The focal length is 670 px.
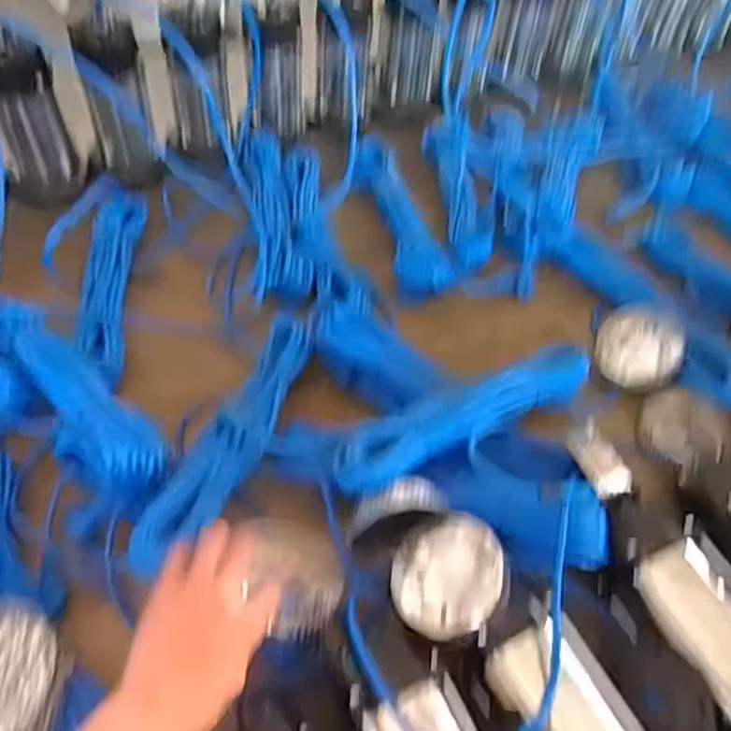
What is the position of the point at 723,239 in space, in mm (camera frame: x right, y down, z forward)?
(563, -198, 1046)

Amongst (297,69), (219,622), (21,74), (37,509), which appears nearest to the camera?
(219,622)

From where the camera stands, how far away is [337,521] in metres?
0.651

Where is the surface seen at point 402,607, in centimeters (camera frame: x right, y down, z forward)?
(3.3, 21.3, 58.8)

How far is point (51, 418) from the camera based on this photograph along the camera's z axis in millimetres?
749

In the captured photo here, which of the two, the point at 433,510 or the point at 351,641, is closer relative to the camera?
the point at 351,641

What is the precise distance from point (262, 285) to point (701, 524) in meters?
0.585

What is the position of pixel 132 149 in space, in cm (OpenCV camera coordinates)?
(-37.2, -34.5, 106.1)

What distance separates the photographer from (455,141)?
42.75 inches

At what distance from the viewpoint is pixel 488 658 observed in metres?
0.572

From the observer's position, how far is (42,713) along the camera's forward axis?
0.515m

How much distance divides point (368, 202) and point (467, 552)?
0.612 m

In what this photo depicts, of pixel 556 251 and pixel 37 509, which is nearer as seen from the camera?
pixel 37 509

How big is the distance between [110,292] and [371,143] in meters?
0.525

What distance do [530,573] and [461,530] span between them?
0.250 feet

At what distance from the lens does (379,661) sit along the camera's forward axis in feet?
1.876

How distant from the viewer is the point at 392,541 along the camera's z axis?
637 mm

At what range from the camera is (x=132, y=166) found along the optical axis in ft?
3.552

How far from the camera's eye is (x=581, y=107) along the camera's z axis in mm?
1262

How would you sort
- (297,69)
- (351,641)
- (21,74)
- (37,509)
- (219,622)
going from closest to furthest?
(219,622) < (351,641) < (37,509) < (21,74) < (297,69)

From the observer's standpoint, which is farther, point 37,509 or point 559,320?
point 559,320

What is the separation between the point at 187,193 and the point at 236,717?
2.505 ft

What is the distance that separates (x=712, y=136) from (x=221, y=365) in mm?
968
